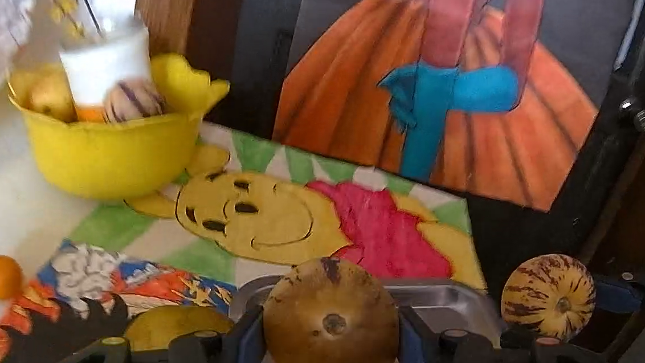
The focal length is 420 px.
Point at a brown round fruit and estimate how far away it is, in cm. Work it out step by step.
Location: (331, 319)
Opposite edges: (263, 324), (398, 324)
Apparent span = 398 - 263 = 135 px
Real span ≈ 4.2 cm
Distance = focal length · real span / apparent span = 420 · 4.2 / 135 = 13.1 cm
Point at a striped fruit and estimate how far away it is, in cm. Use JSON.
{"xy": [549, 294], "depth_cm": 18.9}
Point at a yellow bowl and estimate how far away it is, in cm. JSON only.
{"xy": [90, 160], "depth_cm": 30.5}
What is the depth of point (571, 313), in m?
0.185
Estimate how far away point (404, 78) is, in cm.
69.3
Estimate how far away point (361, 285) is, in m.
0.128
